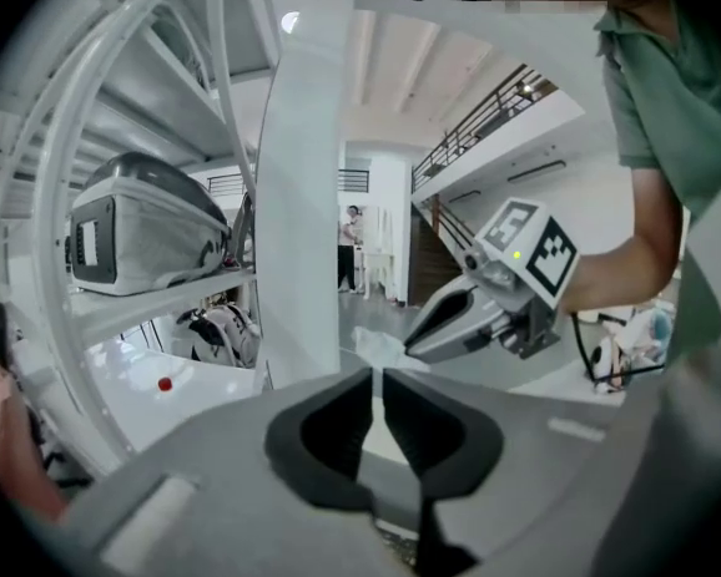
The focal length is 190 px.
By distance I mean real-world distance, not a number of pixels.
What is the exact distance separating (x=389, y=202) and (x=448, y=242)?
207.7cm

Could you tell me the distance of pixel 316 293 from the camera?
517 millimetres

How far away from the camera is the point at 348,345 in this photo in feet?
5.51

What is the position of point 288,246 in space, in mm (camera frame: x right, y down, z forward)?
(-195, -114, 485)

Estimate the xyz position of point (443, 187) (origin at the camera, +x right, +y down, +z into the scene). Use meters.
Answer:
(2.135, -2.607, 4.208)

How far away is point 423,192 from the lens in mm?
5344

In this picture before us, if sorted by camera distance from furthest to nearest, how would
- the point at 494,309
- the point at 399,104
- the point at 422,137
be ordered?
the point at 422,137
the point at 399,104
the point at 494,309

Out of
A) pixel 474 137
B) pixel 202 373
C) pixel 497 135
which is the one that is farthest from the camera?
pixel 474 137

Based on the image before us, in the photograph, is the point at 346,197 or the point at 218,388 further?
the point at 346,197

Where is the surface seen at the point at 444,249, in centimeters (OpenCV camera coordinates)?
(194.5, -88.6, 404.5)

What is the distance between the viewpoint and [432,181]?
4.70 m

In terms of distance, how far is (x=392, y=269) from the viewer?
122.31 inches

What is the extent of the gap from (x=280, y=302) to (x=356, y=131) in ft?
26.26

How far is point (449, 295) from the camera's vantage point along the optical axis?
201mm

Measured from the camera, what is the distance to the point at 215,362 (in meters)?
0.87

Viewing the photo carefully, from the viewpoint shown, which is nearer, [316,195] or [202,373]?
[316,195]

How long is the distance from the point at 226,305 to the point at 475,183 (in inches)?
204.12

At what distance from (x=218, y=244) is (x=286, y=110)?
0.45 m

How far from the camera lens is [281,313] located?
0.52 m

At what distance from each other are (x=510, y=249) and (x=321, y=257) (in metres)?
0.44

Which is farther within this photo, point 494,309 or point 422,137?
point 422,137

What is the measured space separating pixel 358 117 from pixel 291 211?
811.2 cm

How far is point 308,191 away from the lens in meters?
0.46
